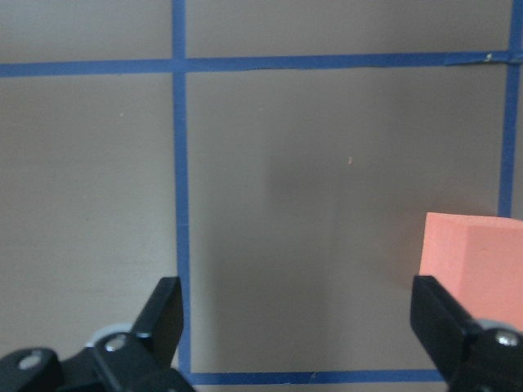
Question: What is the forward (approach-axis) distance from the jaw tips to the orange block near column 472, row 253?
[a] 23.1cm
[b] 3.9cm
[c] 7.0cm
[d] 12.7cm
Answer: [c]

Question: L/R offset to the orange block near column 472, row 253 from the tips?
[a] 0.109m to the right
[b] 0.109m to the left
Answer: [a]

